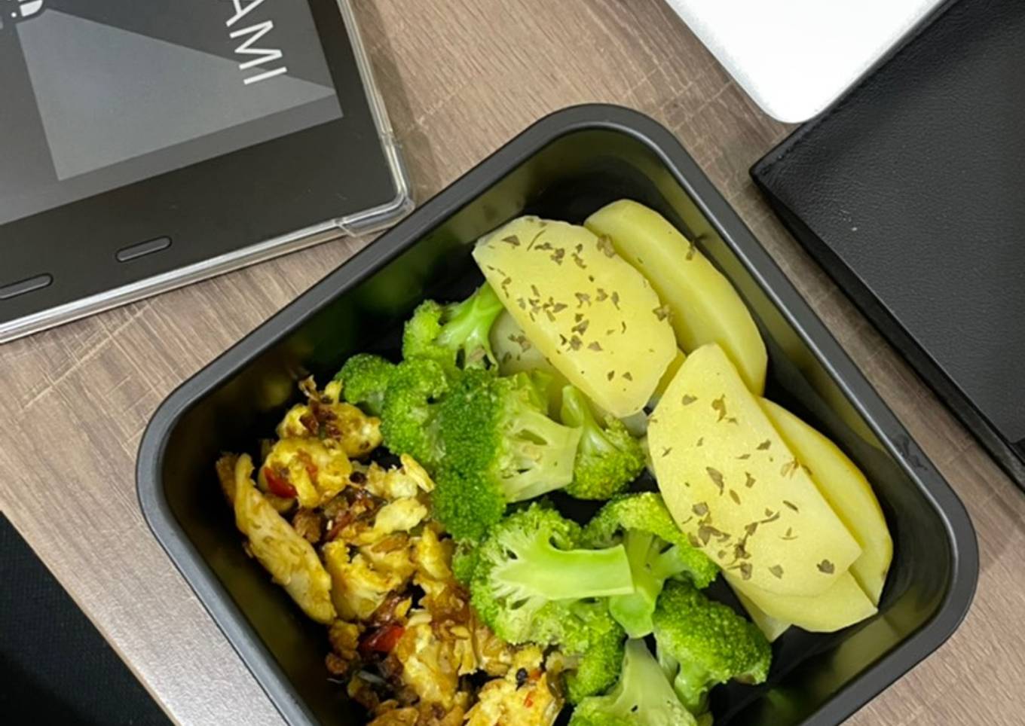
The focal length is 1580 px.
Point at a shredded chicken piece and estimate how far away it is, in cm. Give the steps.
Pixel: (281, 548)
Opposite edges: (236, 462), (330, 621)
Span in the image = sqrt((330 - 236)^2 + (621 - 462)^2) = 185 px
Real span ≈ 5.1 cm
Distance = focal length * real span / span in the image = 1580 * 5.1 / 185 = 43.6 cm
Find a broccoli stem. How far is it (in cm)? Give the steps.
Pixel: (561, 571)
Opposite edges: (497, 565), (629, 575)
Span in the image = sqrt((629 - 497)^2 + (575 - 565)^2) = 132 px
Real span ≈ 3.6 cm
Distance = focal length * real span / span in the image = 1580 * 3.6 / 132 = 43.1 cm
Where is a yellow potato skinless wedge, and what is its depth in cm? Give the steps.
Pixel: (742, 483)
Opposite edges: (672, 379), (816, 594)
Span in the image = sqrt((816 - 672)^2 + (594 - 379)^2) = 259 px
Real span ≈ 6.8 cm
Distance = focal length * real span / span in the image = 1580 * 6.8 / 259 = 41.5 cm
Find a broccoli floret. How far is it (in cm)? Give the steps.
Pixel: (552, 593)
Opposite edges: (499, 523), (616, 672)
Span in the image = sqrt((616 - 499)^2 + (672 - 523)^2) = 189 px
Real span ≈ 5.2 cm
Distance = focal length * real span / span in the image = 1580 * 5.2 / 189 = 43.5 cm
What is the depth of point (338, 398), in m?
0.449
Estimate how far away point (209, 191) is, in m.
0.461
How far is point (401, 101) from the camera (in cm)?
46.9
